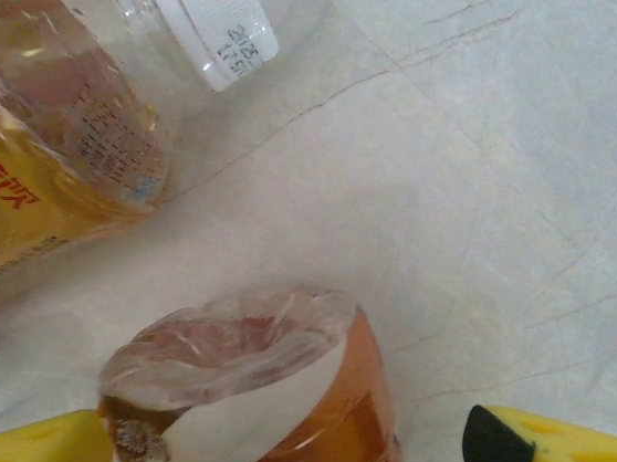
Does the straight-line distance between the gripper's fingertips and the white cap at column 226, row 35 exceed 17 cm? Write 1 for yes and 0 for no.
0

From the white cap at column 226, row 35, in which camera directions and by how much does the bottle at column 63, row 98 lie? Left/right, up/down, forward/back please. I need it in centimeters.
3 cm left, 1 cm down, 0 cm back

